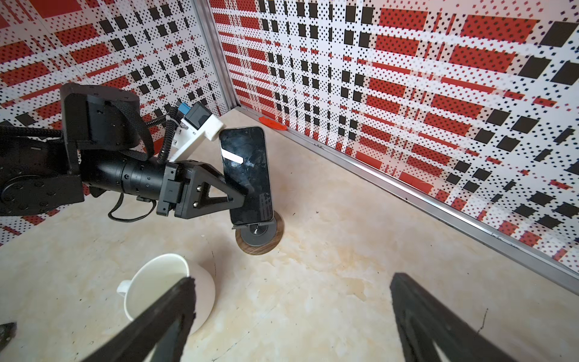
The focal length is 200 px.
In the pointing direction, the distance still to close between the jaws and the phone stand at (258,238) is 22.9 centimetres.
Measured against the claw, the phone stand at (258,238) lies left.
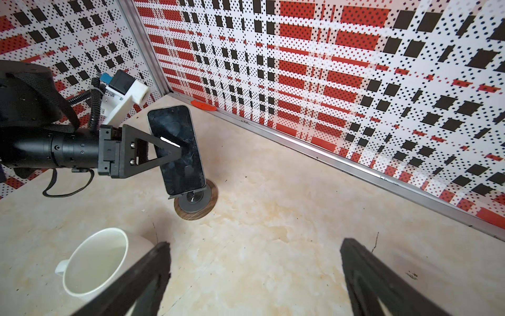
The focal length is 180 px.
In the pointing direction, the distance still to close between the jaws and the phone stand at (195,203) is 23.0 centimetres.
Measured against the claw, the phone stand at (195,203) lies left.
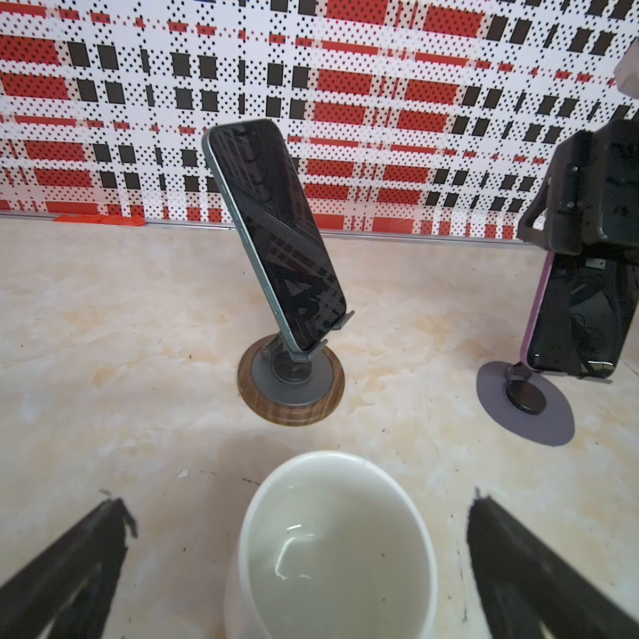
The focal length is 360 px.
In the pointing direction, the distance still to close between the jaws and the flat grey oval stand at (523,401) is 19.2 centimetres.
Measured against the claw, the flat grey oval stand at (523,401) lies right.
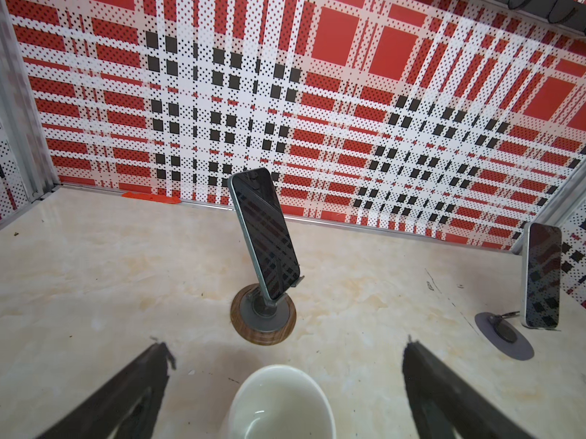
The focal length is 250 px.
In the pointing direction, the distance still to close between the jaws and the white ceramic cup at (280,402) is 6.5 centimetres.
